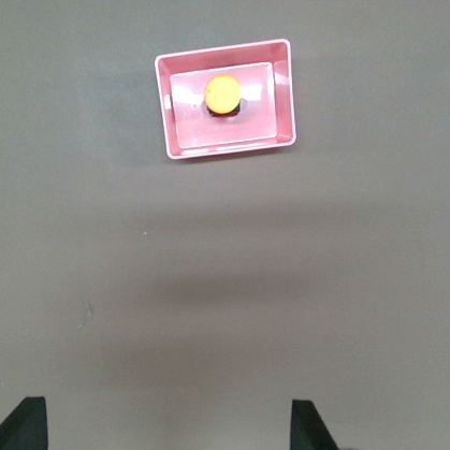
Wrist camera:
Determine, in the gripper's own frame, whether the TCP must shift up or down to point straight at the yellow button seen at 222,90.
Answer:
up
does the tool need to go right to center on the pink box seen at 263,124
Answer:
yes
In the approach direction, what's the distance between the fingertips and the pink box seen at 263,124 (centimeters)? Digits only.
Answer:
37.8
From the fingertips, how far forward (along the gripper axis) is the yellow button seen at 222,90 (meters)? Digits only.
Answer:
0.297
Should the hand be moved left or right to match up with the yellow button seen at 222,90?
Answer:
right
